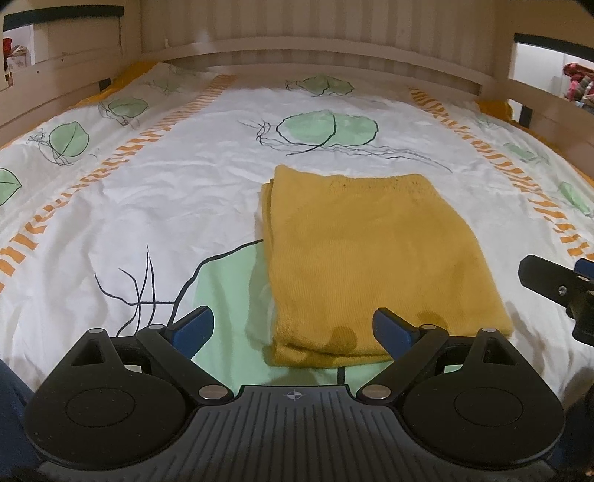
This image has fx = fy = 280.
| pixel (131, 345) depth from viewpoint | 8 centimeters |
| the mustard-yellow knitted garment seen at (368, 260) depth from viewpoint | 19 centimeters |
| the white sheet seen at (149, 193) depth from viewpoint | 33 centimeters |
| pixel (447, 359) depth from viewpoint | 8 centimeters |
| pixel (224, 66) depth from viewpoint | 105 centimeters |
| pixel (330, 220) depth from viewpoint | 23 centimeters |
